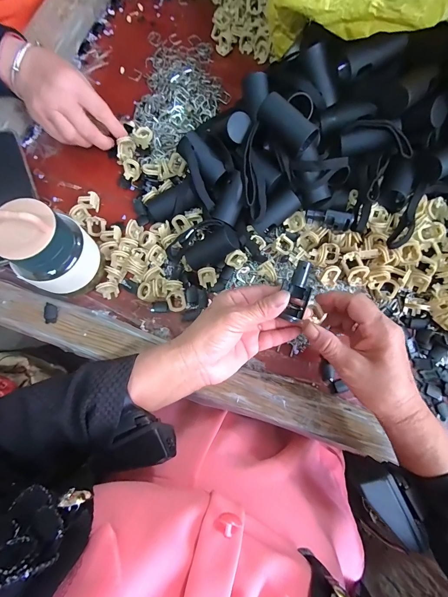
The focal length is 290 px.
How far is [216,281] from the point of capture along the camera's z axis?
1.172ft

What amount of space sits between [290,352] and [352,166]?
23.8 centimetres

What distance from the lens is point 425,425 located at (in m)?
0.223

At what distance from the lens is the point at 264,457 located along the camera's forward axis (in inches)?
11.85

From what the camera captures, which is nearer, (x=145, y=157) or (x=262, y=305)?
(x=262, y=305)

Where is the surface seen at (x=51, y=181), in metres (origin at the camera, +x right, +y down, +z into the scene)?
(-0.239, -0.162, 0.397)

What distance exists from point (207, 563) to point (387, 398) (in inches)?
6.65

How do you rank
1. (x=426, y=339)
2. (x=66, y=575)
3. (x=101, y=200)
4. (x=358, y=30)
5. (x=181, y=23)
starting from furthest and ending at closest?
(x=181, y=23) > (x=101, y=200) > (x=426, y=339) > (x=358, y=30) > (x=66, y=575)

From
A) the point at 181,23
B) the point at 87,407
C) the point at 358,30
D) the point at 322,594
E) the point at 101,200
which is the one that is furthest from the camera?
the point at 181,23

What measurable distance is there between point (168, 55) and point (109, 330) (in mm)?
435

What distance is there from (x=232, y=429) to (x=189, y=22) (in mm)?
618

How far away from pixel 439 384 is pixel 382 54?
1.175 ft

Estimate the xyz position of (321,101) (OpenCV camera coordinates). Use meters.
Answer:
(0.111, -0.222, 0.323)

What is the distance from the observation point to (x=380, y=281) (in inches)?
13.55

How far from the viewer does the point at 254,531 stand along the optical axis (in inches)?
6.92

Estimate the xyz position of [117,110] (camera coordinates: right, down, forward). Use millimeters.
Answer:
(-155, -273, 416)

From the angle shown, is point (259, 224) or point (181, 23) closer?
point (259, 224)

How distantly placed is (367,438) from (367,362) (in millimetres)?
122

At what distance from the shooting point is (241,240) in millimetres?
343

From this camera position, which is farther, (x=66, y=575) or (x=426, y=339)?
(x=426, y=339)

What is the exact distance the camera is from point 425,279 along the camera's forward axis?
0.334 metres

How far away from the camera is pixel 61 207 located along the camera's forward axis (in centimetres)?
38.9

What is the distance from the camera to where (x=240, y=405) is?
313 millimetres
